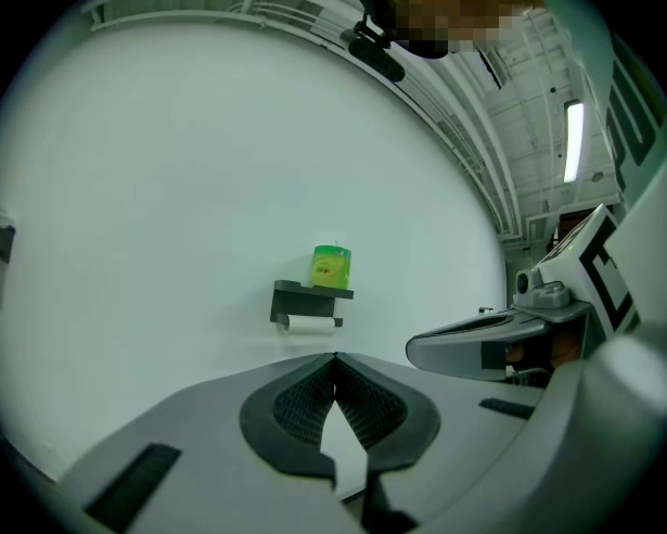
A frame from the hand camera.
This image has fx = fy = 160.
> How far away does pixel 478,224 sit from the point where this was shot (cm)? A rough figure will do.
Around 140 centimetres
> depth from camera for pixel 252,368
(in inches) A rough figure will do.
Around 12 inches
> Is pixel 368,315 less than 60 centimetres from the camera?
Yes
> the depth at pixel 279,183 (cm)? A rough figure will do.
Around 40 centimetres
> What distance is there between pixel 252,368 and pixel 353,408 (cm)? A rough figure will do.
Around 35 centimetres
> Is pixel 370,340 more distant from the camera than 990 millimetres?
No
